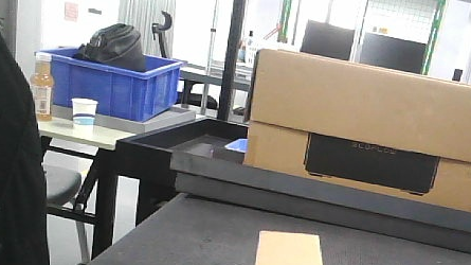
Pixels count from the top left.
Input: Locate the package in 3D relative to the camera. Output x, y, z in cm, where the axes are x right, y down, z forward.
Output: (19.2, -11.2, 92.9)
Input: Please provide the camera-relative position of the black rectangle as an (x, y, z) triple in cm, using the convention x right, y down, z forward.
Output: (11.6, -6.6, 95.2)
